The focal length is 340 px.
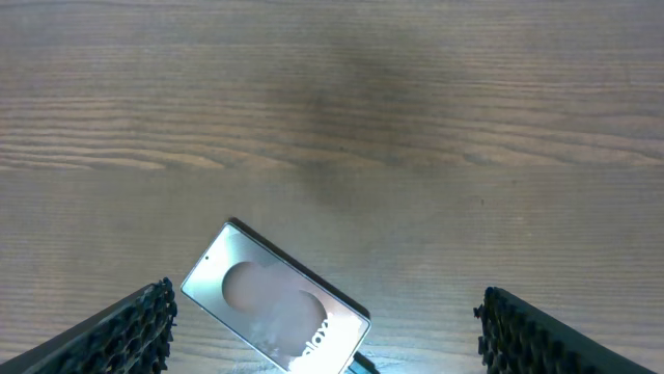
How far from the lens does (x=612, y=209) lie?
12.71 inches

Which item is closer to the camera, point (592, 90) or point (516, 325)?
point (516, 325)

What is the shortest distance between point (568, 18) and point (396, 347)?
0.392 meters

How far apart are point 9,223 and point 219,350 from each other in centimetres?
24.4

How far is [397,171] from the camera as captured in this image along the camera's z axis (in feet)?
1.096

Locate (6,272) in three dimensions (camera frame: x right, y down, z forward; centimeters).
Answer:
(-31.4, 8.1, 31.9)

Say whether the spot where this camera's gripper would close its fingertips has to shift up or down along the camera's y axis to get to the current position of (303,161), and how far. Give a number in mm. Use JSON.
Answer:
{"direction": "up", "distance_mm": 59}

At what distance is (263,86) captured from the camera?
0.355 m

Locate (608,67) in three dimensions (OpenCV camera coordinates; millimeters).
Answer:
(290, -128, 355)

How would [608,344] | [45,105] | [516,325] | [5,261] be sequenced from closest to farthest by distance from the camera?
[516,325] → [608,344] → [5,261] → [45,105]

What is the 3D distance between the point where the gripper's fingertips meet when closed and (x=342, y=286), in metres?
0.225

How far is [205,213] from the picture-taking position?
1.077 feet

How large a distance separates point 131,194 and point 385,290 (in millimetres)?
265

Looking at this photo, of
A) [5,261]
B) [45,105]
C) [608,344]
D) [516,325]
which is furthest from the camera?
[45,105]

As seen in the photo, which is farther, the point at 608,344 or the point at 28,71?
the point at 28,71

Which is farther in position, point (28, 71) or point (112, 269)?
point (28, 71)

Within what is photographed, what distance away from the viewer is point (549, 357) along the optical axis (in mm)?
66

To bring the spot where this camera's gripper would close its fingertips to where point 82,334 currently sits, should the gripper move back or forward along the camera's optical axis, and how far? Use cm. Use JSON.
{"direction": "back", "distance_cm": 2.8}

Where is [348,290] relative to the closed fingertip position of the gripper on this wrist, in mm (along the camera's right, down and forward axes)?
(13, 61, 216)

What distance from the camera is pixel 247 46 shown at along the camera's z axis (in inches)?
14.41

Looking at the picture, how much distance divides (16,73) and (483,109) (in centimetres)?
50.2

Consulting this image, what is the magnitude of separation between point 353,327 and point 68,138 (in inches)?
13.54

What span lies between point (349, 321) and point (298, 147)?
172 mm

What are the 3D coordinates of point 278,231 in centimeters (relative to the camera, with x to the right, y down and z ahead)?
(-5.4, 4.2, 32.4)

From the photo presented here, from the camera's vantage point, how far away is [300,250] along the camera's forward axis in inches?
12.58

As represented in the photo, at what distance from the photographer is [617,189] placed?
0.327 metres

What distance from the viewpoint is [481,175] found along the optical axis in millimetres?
332
